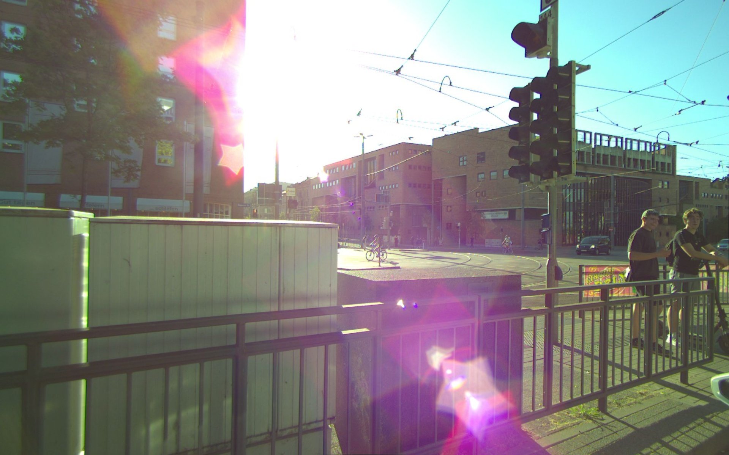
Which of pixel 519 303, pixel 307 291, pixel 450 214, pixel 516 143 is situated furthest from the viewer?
pixel 450 214

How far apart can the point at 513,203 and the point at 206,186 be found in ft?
176

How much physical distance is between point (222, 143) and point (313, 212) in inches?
1387

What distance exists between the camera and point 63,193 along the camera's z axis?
22.5 m

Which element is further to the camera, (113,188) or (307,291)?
(113,188)

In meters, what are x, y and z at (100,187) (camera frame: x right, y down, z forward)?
(-16.76, -2.56, 23.43)

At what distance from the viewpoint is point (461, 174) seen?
7341 centimetres

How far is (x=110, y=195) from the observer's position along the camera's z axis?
2357cm

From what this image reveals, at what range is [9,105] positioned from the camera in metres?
11.2

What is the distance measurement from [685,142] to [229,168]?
1028 inches

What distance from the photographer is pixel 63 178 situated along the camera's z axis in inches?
888

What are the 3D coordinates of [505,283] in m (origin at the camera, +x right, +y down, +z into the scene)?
(4.43, 1.64, 11.98)

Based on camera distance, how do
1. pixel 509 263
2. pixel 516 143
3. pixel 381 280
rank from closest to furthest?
pixel 516 143, pixel 381 280, pixel 509 263

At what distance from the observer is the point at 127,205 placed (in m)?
24.0

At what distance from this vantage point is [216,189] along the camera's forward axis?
26761 mm

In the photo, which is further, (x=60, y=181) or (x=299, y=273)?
(x=60, y=181)

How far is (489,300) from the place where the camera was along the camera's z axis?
28.8 ft

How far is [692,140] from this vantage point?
15.6 metres

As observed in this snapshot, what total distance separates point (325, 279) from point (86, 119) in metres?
9.34

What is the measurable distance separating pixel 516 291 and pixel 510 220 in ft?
187

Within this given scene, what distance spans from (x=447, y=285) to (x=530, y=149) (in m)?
6.72

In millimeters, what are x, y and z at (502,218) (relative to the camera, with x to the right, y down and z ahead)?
(23534, -1900, 64891)

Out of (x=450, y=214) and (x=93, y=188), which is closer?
(x=93, y=188)
